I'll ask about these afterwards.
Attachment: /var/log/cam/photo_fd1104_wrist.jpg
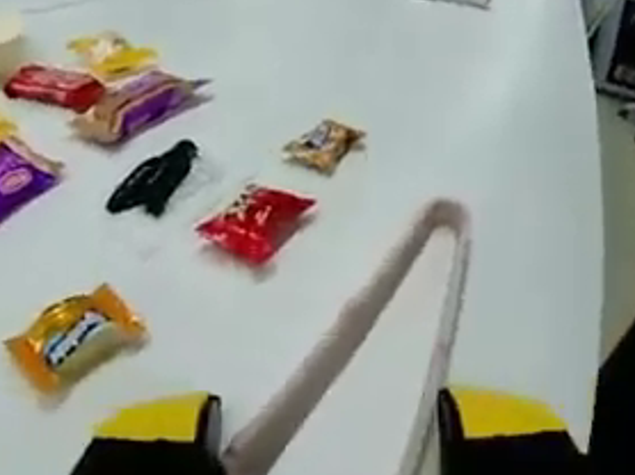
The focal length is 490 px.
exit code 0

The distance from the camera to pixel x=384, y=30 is 44.9 centimeters.
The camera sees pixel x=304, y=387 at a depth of 13.9 centimeters.
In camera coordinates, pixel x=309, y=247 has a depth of 18.8 centimeters.
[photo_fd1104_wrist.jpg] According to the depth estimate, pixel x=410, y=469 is 11.9 centimeters from the camera.
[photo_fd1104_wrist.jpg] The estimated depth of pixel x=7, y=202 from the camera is 18.3 centimeters.
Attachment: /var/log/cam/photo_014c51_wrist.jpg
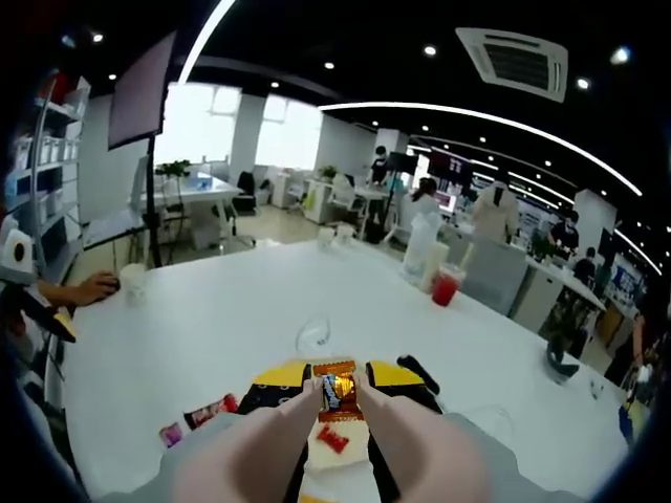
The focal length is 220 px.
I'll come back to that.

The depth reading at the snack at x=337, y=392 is 10.5 centimeters.
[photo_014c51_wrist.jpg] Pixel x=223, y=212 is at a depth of 195.0 centimeters.
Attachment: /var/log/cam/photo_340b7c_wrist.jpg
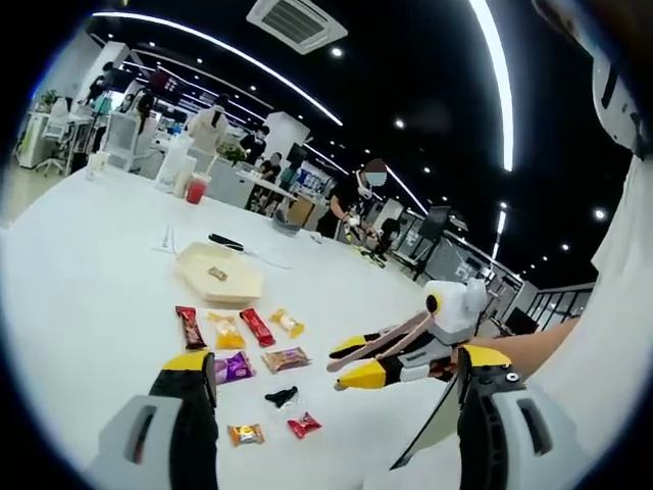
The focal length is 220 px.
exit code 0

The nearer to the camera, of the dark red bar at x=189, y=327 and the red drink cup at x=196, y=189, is the dark red bar.
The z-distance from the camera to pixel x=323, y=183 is 564.4 centimeters.
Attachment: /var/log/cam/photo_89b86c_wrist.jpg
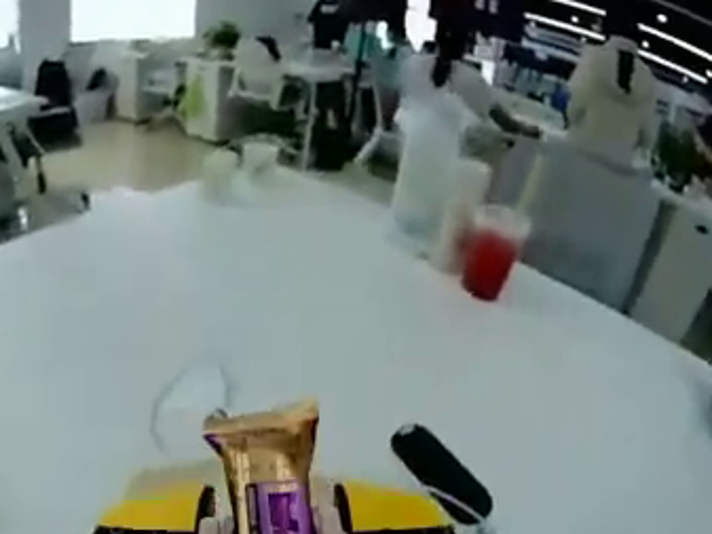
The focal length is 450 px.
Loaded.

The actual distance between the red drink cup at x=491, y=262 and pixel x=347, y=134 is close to 334.5 centimeters.
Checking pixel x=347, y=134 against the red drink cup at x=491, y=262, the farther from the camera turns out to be pixel x=347, y=134.
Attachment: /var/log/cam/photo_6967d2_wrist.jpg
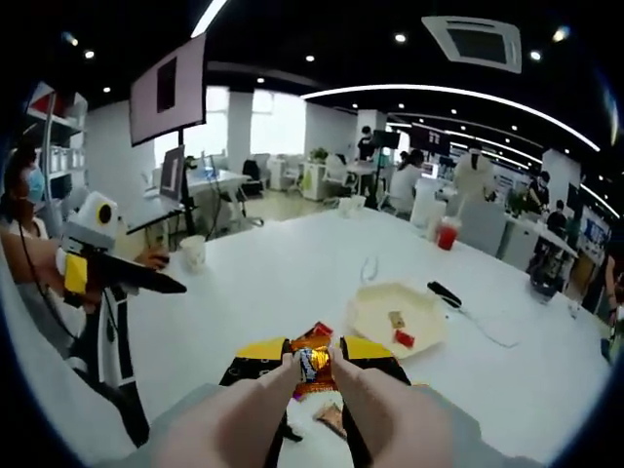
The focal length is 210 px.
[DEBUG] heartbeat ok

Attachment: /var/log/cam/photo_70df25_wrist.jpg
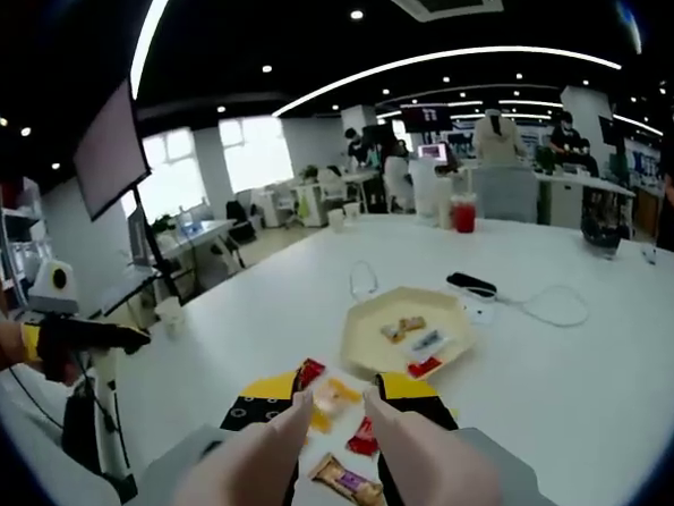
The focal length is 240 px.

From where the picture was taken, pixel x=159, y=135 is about 331.6 centimeters away.
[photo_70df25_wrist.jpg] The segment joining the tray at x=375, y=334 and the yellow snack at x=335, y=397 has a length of 14.2 centimeters.
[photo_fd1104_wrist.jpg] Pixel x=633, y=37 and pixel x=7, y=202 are 294.2 centimeters apart.
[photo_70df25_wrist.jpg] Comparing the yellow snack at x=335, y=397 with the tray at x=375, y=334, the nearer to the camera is the yellow snack.
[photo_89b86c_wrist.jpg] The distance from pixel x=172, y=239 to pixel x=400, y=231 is 37.7 centimeters.
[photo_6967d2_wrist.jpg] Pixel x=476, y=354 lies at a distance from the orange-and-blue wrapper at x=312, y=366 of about 41.9 centimeters.
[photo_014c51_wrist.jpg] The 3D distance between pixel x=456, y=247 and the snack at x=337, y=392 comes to 224.5 centimeters.
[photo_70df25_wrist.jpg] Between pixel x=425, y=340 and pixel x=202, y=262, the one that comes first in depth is pixel x=425, y=340.
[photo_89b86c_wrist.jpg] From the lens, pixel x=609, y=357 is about 59.2 centimeters away.
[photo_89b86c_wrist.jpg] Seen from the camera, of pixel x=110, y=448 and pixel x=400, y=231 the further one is pixel x=400, y=231.
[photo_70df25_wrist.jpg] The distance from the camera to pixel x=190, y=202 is 409.7 centimeters.
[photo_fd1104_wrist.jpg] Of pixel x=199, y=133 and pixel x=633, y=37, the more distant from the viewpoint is pixel x=633, y=37.
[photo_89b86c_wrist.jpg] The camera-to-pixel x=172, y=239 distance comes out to 65.6 centimeters.
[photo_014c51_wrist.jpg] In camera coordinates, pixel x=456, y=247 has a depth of 200.9 centimeters.
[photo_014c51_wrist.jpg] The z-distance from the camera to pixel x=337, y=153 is 573.7 centimeters.
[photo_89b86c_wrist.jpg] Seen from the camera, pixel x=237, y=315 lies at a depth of 52.7 centimeters.
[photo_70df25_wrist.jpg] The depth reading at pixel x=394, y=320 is 40.2 centimeters.
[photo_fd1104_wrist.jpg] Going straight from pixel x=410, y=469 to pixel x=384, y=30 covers 42.9 centimeters.
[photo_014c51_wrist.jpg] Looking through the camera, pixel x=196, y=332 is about 37.9 centimeters away.
